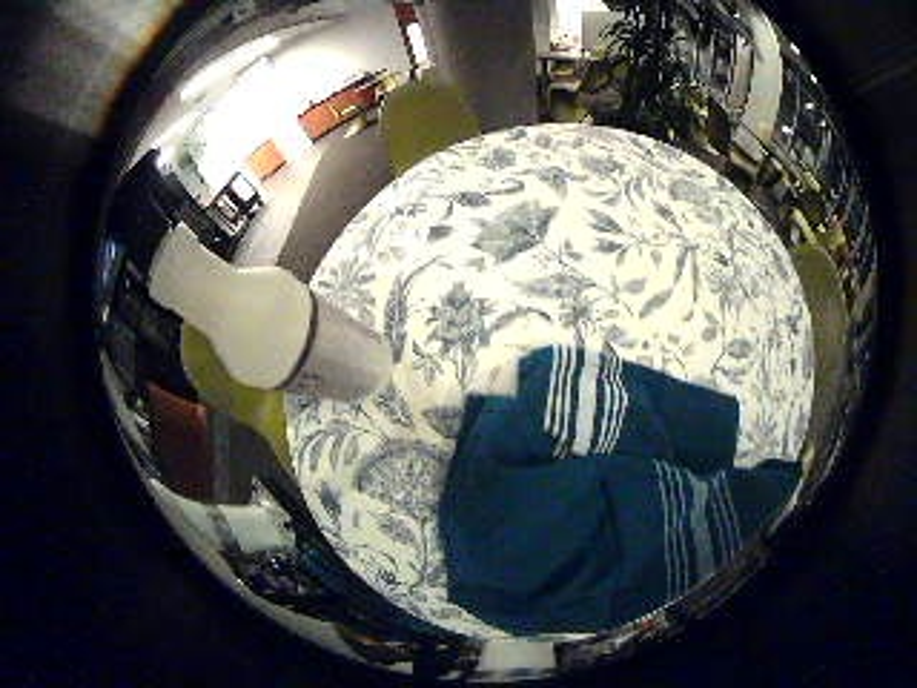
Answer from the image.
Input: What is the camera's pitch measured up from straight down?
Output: 20°
